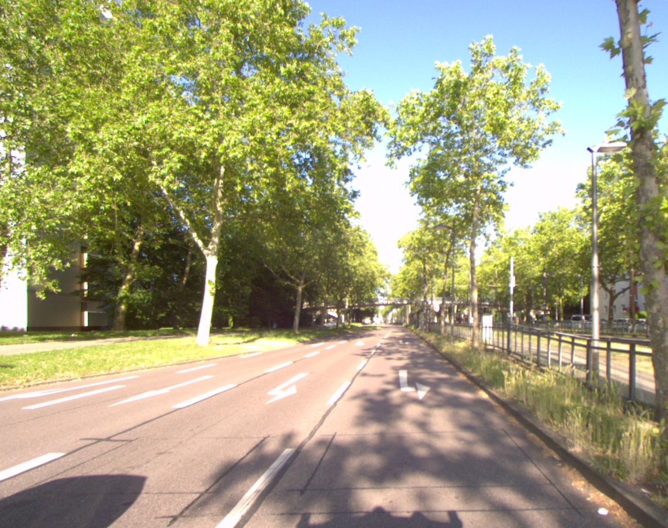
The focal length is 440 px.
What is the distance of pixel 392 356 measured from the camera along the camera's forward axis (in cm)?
1919

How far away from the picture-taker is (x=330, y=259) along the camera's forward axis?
41602mm

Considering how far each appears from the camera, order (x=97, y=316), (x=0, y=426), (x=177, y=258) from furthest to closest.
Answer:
1. (x=97, y=316)
2. (x=177, y=258)
3. (x=0, y=426)

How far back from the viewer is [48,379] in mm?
13140

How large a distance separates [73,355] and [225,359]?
580 centimetres

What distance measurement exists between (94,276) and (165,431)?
36504 millimetres

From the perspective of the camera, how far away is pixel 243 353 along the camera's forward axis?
74.3ft

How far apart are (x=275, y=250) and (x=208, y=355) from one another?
28145 mm

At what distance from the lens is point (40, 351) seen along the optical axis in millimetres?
18346

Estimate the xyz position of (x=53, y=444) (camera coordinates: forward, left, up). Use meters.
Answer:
(6.86, 4.18, -2.73)

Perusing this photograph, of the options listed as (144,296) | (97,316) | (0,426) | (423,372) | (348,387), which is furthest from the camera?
(97,316)

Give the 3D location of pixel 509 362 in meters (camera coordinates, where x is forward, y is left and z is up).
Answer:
(11.83, -5.00, -2.78)

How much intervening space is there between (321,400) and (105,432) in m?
3.98

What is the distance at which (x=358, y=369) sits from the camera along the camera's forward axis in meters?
14.8

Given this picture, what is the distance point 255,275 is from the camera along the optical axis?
5663cm

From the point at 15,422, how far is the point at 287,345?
21.7 m

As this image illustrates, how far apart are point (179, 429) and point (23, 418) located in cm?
369

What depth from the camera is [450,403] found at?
824 centimetres

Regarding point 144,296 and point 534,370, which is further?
point 144,296

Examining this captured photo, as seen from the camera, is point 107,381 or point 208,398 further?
point 107,381

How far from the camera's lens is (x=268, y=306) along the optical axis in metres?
55.7

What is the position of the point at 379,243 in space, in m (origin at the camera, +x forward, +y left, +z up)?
(76.06, -7.88, 3.24)

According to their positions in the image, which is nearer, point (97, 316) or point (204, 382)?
point (204, 382)
